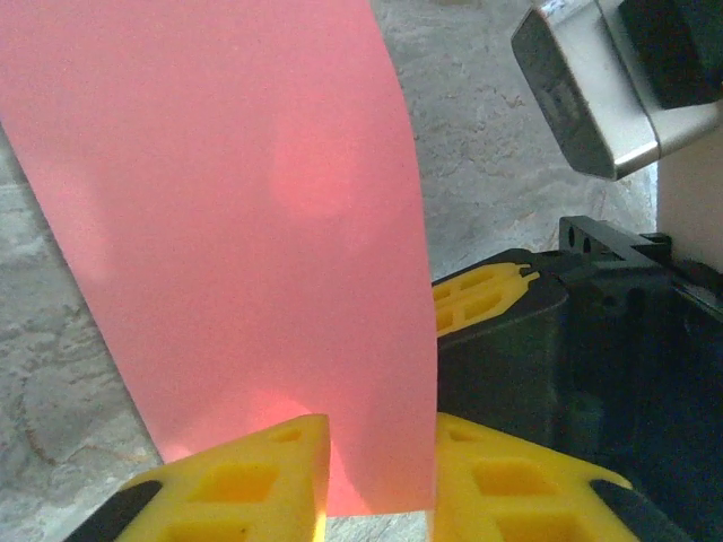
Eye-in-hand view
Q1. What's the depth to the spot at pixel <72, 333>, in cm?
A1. 9.4 centimetres

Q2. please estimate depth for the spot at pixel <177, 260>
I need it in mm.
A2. 92 millimetres

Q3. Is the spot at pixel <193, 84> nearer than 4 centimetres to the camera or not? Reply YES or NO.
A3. NO

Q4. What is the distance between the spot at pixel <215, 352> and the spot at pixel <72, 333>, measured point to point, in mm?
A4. 30 millimetres

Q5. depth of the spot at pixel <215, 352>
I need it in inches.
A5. 3.9 inches

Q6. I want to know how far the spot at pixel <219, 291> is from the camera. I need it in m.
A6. 0.093 metres

